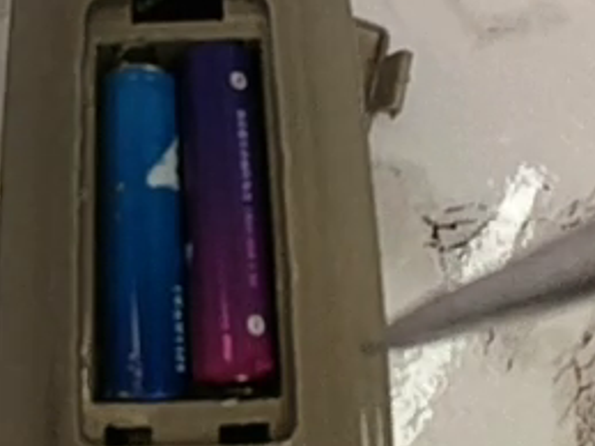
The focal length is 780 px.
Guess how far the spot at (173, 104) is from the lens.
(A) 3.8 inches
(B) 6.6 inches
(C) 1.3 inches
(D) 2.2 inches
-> A
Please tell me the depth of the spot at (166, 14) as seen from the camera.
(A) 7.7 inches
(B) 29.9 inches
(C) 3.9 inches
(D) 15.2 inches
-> C
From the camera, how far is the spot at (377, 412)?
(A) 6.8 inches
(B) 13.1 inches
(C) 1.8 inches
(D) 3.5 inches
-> D
